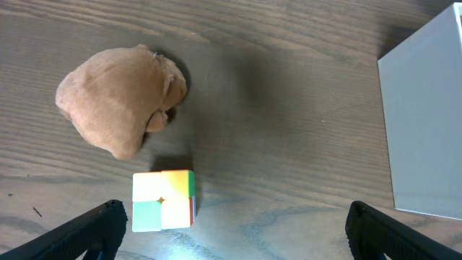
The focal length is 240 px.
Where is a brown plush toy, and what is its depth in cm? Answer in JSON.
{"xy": [119, 97], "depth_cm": 19.0}
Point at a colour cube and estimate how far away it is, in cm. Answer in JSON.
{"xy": [164, 200], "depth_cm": 20.4}
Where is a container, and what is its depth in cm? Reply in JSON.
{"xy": [426, 123], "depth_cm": 22.1}
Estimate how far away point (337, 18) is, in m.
0.311
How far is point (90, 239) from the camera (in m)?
0.079
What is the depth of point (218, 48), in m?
0.292
